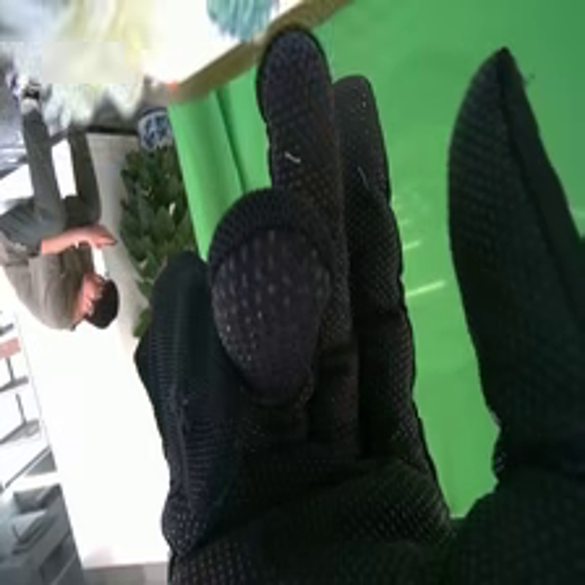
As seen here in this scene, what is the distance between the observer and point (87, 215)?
1.95 m

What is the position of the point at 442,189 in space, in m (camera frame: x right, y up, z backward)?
(0.489, 0.189, -0.975)

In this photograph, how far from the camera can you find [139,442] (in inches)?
106.87

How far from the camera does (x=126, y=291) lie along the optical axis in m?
2.62

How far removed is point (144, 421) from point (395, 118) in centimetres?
263.5

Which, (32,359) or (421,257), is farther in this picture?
(32,359)

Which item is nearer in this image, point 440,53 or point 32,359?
point 440,53

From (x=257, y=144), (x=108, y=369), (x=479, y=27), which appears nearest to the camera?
(x=479, y=27)

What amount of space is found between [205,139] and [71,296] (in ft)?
4.22

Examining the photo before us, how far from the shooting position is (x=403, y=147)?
99.5cm

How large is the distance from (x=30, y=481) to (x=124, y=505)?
61.60 inches

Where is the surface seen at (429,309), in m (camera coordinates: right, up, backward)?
(0.459, -0.037, -1.007)

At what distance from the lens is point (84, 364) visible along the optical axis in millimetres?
2615

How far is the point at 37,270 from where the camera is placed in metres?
1.76

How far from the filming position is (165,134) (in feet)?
8.59

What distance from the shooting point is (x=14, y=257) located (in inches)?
69.73

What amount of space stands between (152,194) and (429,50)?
2426 millimetres

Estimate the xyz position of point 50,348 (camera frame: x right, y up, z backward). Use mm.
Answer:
(-2188, -293, -2616)

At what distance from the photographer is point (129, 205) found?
2.66 m

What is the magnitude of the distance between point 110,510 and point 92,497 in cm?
18.8

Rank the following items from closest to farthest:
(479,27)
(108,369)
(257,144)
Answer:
1. (479,27)
2. (257,144)
3. (108,369)

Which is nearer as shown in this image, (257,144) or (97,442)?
(257,144)

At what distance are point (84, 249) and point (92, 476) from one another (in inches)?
57.22
